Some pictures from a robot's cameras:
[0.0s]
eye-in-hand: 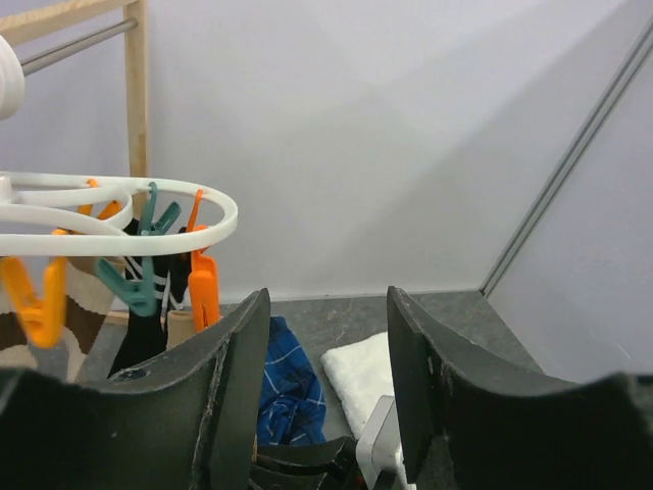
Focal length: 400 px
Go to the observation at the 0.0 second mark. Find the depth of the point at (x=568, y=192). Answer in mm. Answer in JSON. {"result_mm": 975}
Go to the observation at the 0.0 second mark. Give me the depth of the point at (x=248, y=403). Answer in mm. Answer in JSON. {"result_mm": 107}
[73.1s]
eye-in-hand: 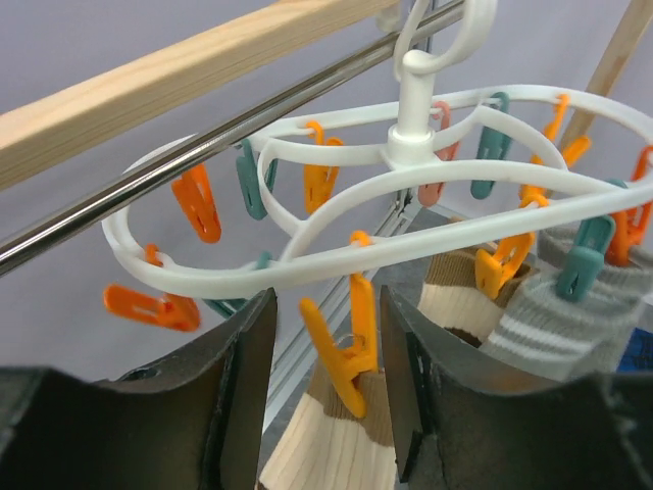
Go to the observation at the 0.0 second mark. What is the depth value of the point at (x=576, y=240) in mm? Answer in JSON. {"result_mm": 955}
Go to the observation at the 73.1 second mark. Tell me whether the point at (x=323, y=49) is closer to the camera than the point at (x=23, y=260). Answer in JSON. {"result": false}
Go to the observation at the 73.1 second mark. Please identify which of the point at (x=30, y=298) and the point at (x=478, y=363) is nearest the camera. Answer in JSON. {"result": "point at (x=478, y=363)"}
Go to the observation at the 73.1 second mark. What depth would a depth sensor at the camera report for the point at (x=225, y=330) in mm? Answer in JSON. {"result_mm": 102}
